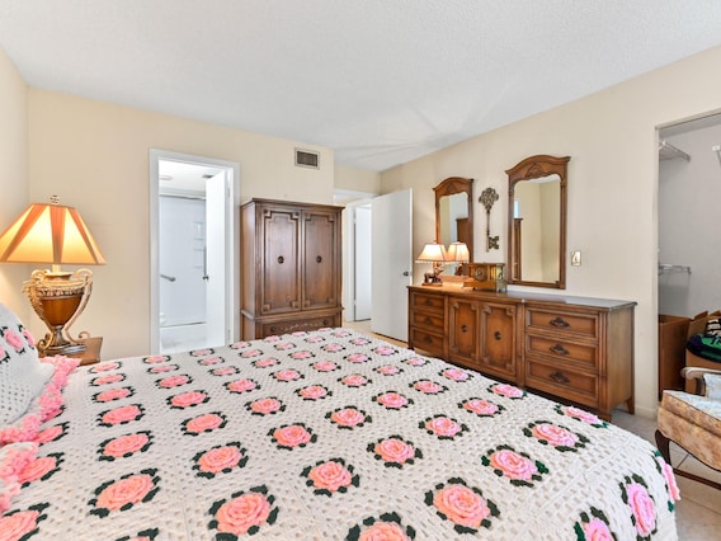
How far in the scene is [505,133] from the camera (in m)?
3.39

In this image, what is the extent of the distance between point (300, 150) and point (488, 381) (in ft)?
11.4

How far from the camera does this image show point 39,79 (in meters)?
2.71

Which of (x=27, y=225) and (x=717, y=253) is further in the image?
(x=717, y=253)

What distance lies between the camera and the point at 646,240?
2439 mm

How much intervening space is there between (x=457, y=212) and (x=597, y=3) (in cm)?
234

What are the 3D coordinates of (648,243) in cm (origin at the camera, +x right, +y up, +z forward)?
(212, 20, 243)

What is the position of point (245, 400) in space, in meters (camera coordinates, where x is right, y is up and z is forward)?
(-0.40, -0.46, 1.23)

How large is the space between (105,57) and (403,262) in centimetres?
349

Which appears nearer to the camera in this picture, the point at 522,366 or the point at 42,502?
the point at 42,502

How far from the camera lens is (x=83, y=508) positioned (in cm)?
70

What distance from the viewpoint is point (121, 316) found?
3.16 m

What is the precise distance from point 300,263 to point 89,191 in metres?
1.85

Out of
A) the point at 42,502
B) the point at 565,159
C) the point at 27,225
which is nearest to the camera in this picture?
the point at 42,502

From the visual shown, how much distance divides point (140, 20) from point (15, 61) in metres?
1.20

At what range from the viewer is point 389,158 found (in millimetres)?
4549

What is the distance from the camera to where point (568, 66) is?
2.33m

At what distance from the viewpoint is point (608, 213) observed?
2655mm

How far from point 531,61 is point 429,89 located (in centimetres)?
73

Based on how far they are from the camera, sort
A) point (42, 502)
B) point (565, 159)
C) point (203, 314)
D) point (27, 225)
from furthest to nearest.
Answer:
point (203, 314) → point (565, 159) → point (27, 225) → point (42, 502)

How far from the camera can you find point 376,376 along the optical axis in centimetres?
144

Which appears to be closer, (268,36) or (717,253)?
(268,36)

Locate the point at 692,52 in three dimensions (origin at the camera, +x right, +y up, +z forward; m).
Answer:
(2.19, 1.44, 2.17)
